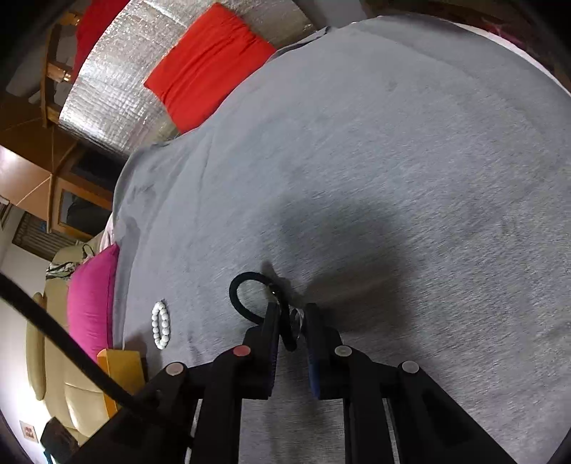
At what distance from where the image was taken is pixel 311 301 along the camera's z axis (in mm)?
129

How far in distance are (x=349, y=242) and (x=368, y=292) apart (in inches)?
1.25

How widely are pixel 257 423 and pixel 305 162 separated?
0.665ft

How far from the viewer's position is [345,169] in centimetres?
14.3

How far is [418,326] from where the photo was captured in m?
0.091

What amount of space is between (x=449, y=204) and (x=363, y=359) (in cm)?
9.4

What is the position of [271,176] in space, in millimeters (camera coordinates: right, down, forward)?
(-16, -66, 186)

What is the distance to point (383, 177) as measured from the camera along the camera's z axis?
0.410 ft

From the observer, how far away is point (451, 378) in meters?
0.070

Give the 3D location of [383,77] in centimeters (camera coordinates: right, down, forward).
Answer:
(9.0, -16.7, 14.6)

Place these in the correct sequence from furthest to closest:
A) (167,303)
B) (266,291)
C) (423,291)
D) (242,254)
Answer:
1. (167,303)
2. (242,254)
3. (266,291)
4. (423,291)

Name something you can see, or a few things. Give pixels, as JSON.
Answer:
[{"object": "black cord bracelet", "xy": [246, 292]}]

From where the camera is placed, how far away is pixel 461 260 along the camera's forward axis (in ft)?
0.284

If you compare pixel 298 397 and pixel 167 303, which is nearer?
pixel 298 397

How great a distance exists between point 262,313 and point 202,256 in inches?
4.11

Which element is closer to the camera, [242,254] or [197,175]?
[242,254]

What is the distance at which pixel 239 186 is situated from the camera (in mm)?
212

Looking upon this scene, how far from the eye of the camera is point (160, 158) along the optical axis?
0.472 m
